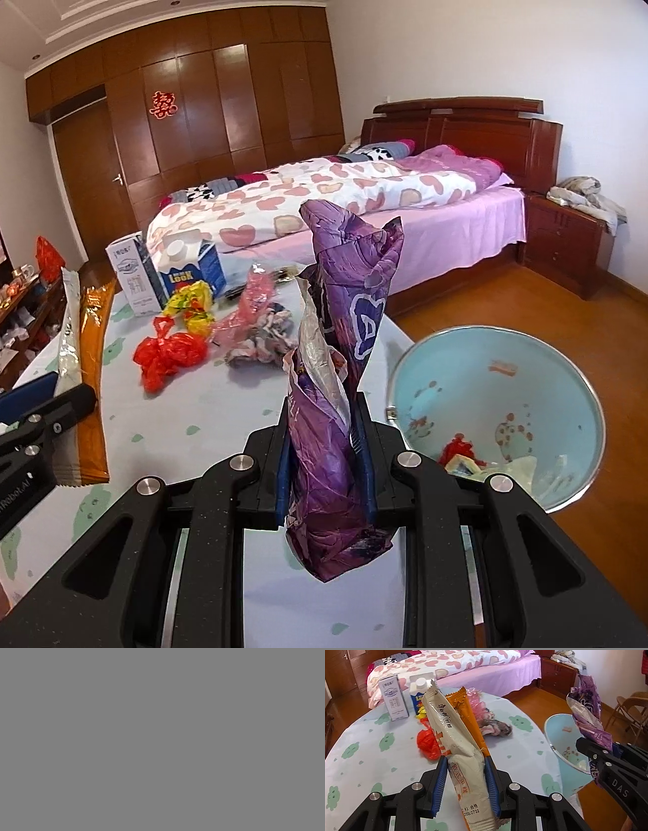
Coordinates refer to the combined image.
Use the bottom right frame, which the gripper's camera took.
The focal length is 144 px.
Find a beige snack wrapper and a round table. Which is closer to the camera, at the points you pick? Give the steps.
Beige snack wrapper: pixel (452, 743), depth ≈ 11.3 cm
Round table: pixel (372, 758), depth ≈ 27.9 cm
Compare the depths: 11.3 < 27.9
Answer: beige snack wrapper
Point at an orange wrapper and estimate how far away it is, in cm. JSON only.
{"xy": [465, 709], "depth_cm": 13.8}
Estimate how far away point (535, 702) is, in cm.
156.6
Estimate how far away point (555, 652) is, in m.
1.57
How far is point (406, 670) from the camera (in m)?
0.97
